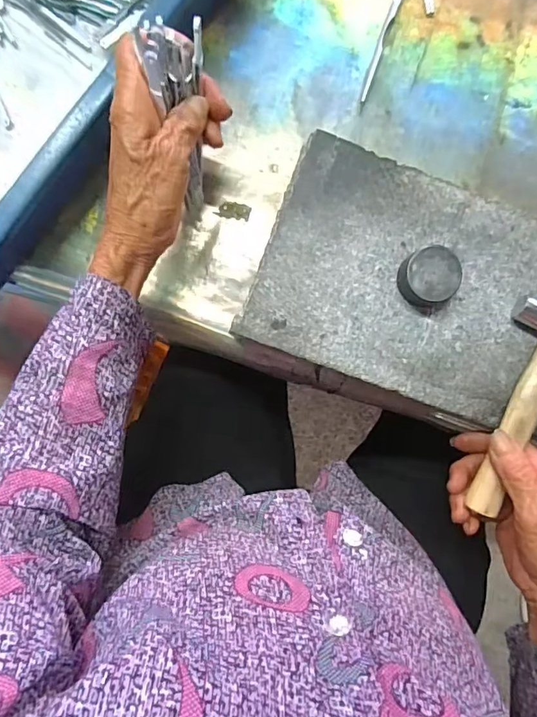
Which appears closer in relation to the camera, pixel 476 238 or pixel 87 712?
pixel 87 712

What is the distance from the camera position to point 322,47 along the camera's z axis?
412mm

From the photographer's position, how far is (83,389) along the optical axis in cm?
28.1

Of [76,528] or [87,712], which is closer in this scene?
[87,712]

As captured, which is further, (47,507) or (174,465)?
(174,465)

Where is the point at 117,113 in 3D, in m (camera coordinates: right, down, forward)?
(-0.085, -0.137, 0.284)

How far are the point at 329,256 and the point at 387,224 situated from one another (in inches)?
1.84

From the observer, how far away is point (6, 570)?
0.762ft

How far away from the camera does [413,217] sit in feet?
1.132

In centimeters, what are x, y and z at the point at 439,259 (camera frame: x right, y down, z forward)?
(11.3, -6.5, 32.2)

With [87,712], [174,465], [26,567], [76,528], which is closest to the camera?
[87,712]

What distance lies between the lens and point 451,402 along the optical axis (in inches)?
13.42

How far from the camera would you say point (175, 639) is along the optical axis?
0.672ft

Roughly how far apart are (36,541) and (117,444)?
68 mm

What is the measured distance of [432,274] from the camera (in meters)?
0.323

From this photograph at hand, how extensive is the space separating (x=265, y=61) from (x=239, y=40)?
2.5cm

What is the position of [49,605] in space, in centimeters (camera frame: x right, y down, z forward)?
(-11.0, 12.4, 23.6)

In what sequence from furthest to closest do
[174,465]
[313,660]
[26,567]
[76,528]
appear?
[174,465] > [76,528] > [26,567] > [313,660]

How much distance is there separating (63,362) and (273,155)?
240 millimetres

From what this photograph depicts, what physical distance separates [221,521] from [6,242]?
23.5 cm

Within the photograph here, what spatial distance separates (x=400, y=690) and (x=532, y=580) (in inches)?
5.78

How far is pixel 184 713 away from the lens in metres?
0.169

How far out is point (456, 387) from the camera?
342 millimetres
